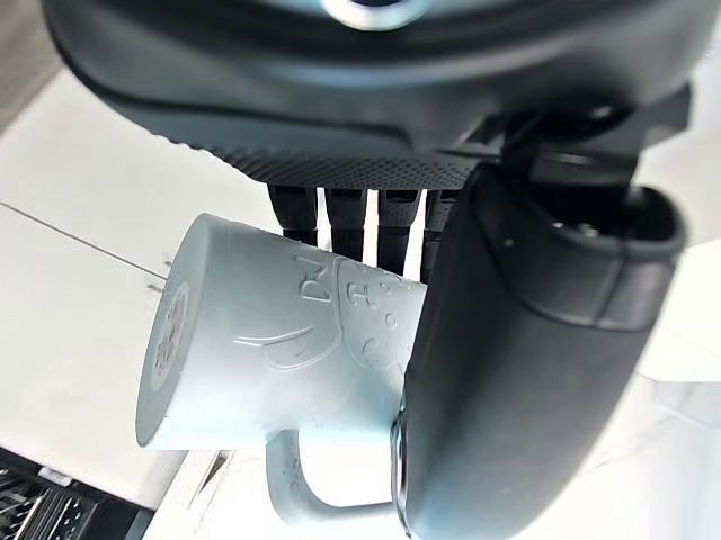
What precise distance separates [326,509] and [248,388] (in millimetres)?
40

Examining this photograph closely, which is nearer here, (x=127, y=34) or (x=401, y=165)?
(x=127, y=34)

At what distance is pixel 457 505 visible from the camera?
0.064 m

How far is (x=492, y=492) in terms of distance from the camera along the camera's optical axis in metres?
0.060

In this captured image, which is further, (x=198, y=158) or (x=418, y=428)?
(x=198, y=158)

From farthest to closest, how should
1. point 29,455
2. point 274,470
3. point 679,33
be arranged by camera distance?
point 29,455
point 274,470
point 679,33

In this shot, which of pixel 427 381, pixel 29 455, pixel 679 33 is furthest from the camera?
pixel 29 455

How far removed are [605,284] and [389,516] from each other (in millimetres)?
81

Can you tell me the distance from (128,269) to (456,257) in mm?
834

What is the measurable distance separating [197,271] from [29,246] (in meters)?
0.891

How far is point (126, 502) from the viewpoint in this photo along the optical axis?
62.0cm

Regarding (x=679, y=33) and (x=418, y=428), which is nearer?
(x=679, y=33)

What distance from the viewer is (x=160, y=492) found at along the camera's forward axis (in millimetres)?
630

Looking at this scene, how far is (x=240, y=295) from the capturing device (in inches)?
3.10

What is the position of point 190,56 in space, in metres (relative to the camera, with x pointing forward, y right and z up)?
(0.041, -0.023, 0.028)

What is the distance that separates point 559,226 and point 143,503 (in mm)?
849

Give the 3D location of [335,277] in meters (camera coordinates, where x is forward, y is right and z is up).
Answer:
(0.095, -0.012, 0.003)

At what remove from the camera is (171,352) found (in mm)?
84

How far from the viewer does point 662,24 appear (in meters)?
0.035

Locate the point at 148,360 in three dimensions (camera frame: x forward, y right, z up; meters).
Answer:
(0.106, -0.072, -0.024)

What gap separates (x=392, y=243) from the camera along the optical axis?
0.146 metres

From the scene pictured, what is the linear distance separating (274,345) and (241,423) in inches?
0.86

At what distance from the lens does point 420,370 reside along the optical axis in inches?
2.49
